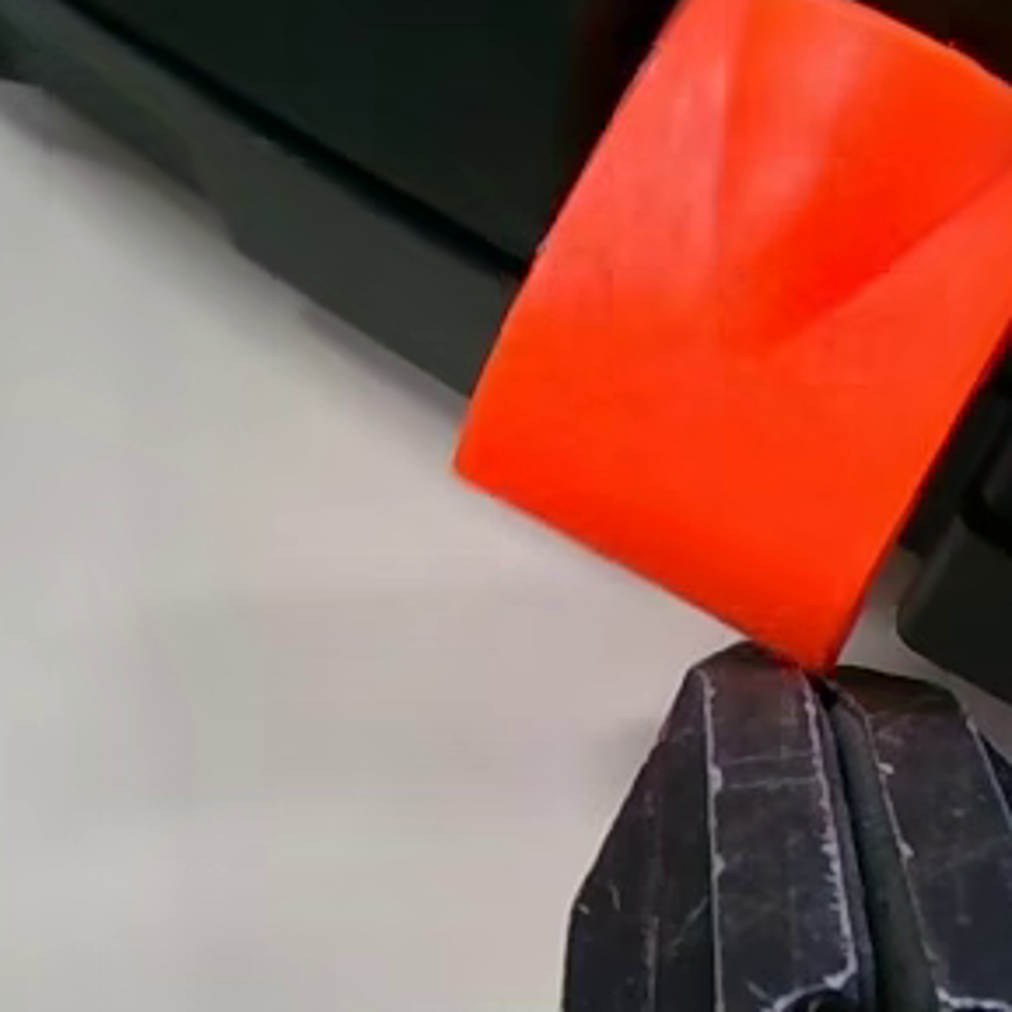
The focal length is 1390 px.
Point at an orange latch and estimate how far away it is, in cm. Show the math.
Position in the image: (779, 313)
Edge pixels: (624, 566), (917, 32)
Size in the image = sqrt((917 - 624)^2 + (566 - 32)^2) = 609 px
Physical size ≈ 3.6 cm
Depth = focal length * physical size / size in the image = 1390 * 3.6 / 609 = 8.2 cm
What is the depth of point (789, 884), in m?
0.069
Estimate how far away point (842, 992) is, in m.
0.064
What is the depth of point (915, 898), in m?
0.069
